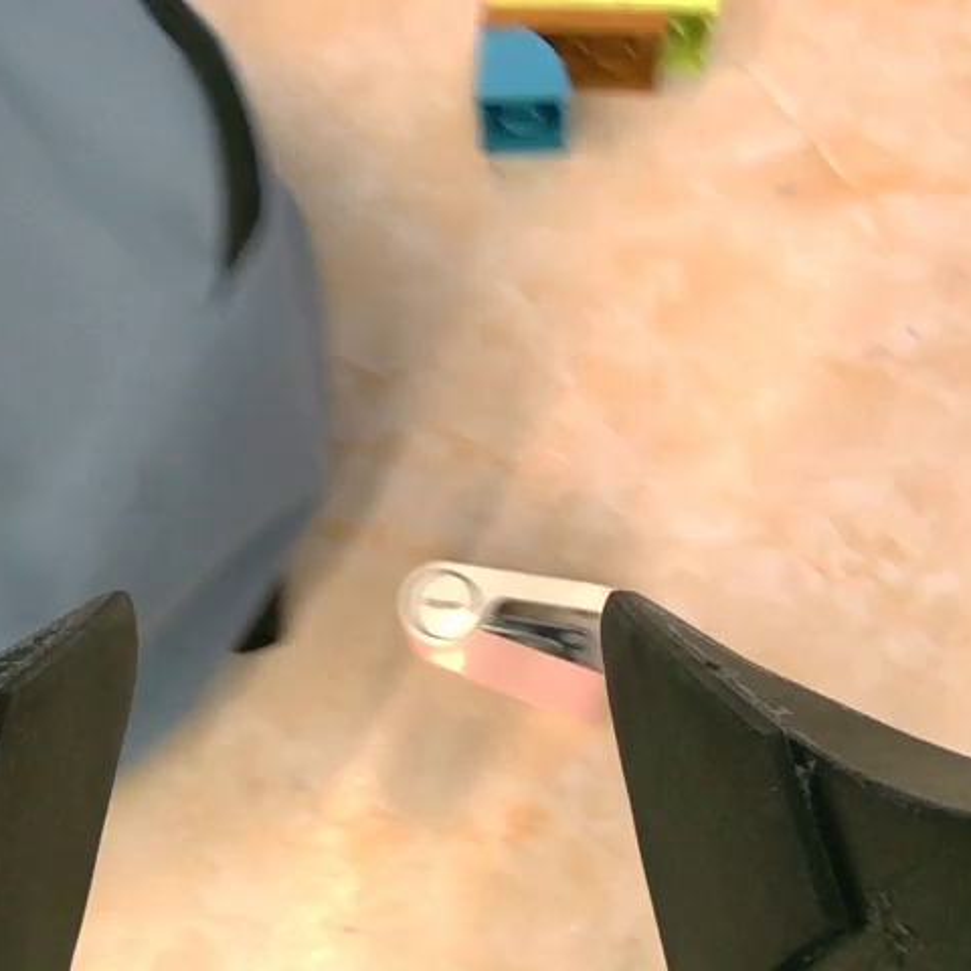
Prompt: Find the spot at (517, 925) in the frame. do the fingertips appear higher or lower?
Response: Higher.

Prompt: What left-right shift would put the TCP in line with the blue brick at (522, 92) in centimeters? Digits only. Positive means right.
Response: 4.8

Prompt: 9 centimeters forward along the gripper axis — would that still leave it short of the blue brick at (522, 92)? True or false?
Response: True.

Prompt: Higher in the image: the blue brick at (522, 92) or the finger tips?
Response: The blue brick at (522, 92).

